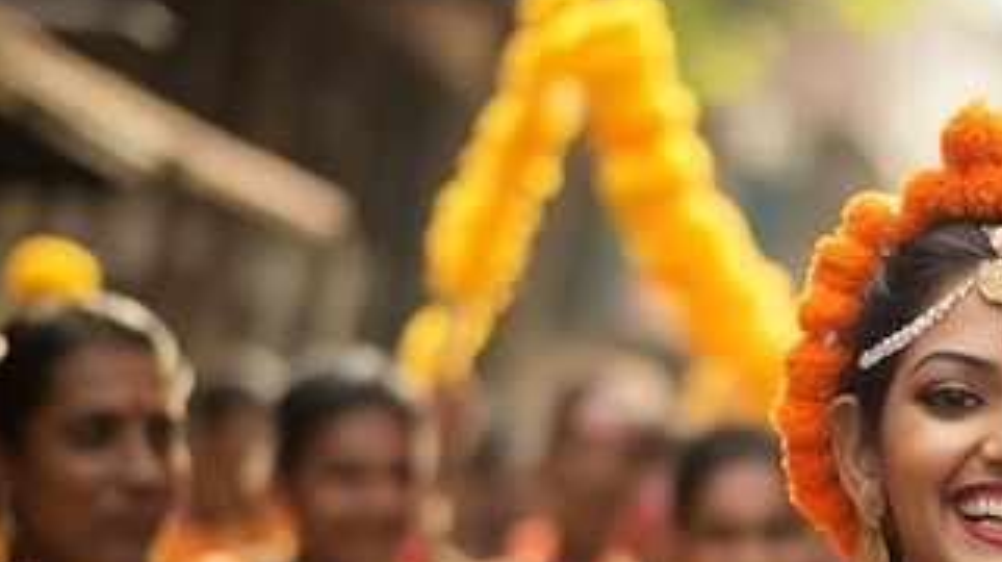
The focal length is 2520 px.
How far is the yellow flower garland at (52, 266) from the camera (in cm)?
765.4
